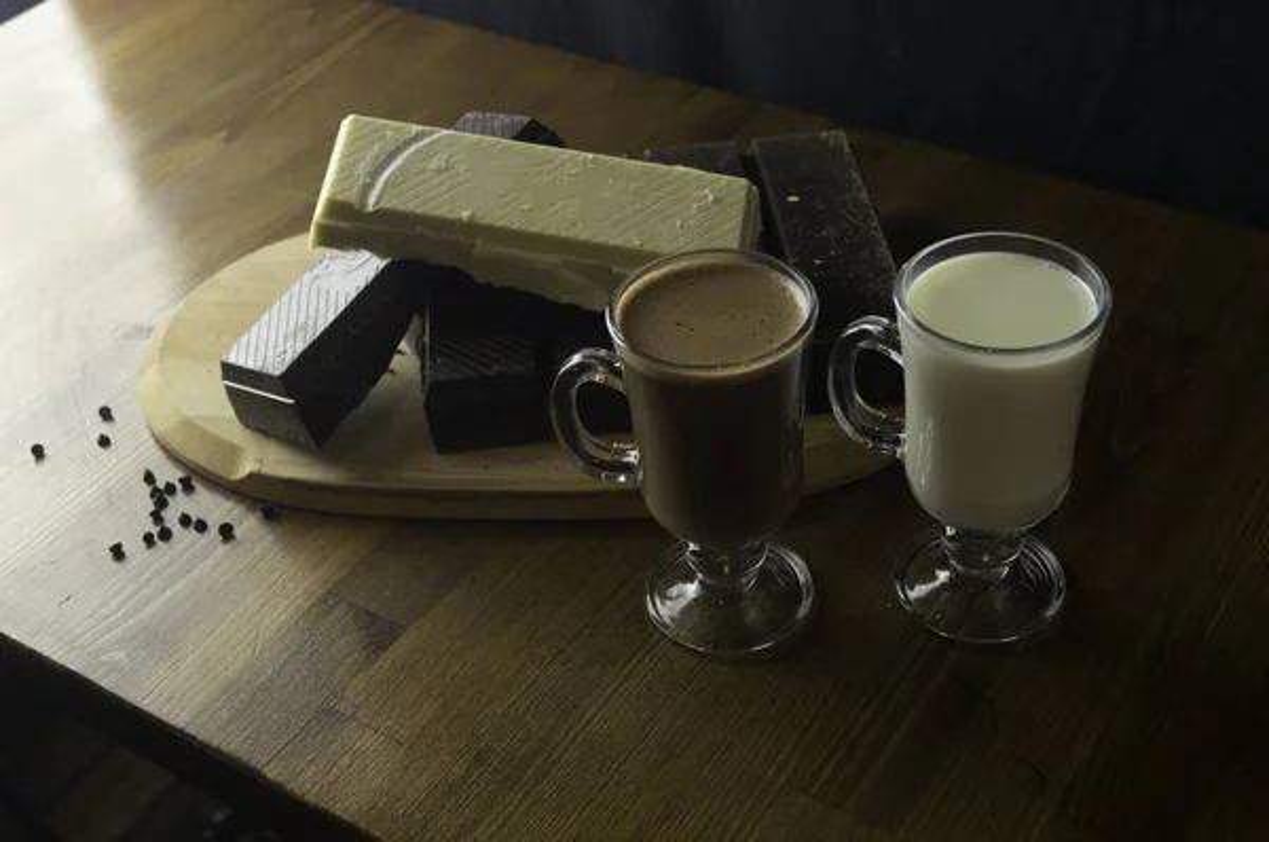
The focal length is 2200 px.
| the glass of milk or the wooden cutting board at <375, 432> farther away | the wooden cutting board |
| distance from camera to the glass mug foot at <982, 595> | 82 centimetres |
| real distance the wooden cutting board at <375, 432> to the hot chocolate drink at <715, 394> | 21 centimetres |
